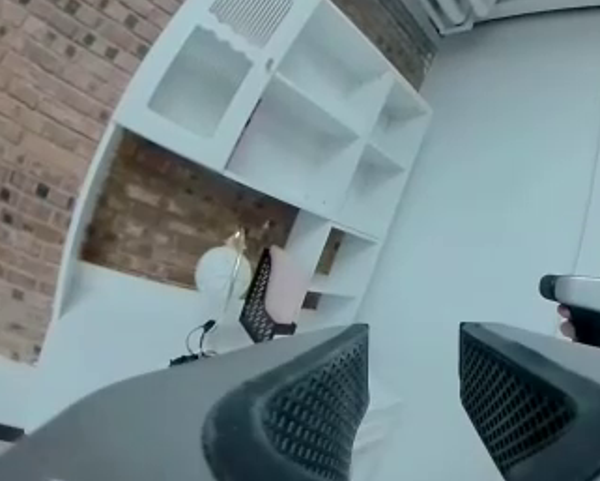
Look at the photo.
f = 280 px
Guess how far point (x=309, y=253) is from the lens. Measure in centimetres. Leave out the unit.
108.3
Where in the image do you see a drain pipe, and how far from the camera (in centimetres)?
Not found.
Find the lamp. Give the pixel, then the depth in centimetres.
(x=219, y=268), 71.3 cm
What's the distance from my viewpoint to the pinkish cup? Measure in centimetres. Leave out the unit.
Not visible.
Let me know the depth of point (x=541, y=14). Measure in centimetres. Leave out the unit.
86.7
